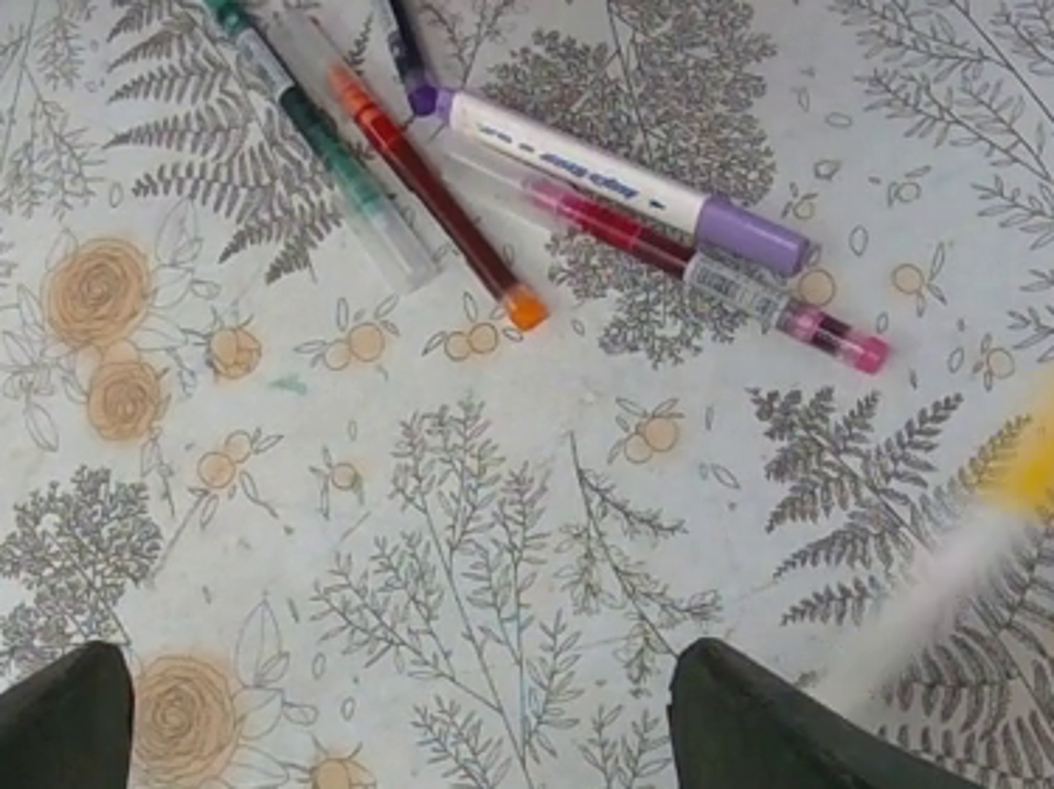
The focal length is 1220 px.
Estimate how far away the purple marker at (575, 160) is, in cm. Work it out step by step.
Real size ≈ 12.5 cm
Edge pixels: (438, 100), (809, 263)
Apparent size = √((809 − 438)² + (263 − 100)²) = 405 px
Distance = focal length × real size / apparent size = 1220 × 12.5 / 405 = 37.7 cm
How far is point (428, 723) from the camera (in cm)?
34.2
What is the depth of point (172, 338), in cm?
39.5
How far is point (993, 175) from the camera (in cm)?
33.6
